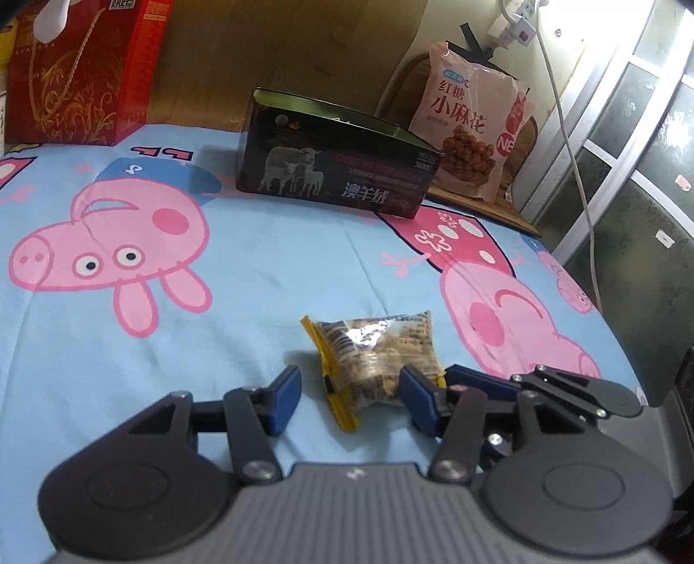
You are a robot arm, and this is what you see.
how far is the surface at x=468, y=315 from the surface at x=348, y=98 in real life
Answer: Around 16.0in.
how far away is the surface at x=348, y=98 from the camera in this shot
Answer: Around 18.0in.
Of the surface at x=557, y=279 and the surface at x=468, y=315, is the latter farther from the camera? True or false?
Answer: False.
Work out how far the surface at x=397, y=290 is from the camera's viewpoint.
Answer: Around 10.1in.
